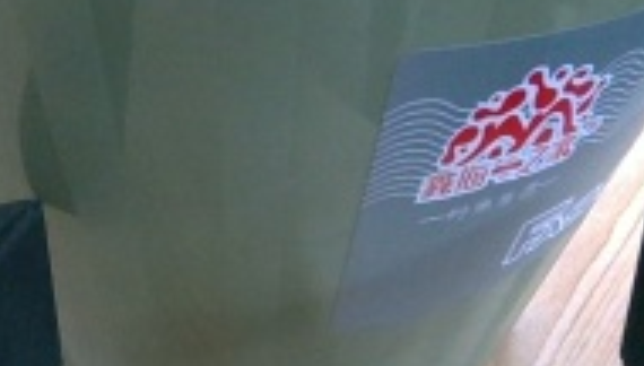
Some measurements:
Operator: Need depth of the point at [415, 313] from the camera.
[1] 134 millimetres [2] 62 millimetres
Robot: [1]
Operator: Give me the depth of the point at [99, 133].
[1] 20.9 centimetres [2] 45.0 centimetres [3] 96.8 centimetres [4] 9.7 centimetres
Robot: [4]
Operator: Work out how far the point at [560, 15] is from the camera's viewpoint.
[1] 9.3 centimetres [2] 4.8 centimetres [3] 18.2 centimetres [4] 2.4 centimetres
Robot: [1]
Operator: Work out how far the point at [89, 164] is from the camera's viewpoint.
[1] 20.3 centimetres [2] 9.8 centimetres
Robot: [2]
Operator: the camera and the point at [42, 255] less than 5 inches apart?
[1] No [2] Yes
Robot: [2]
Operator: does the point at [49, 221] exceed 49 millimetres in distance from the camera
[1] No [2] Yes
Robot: [2]
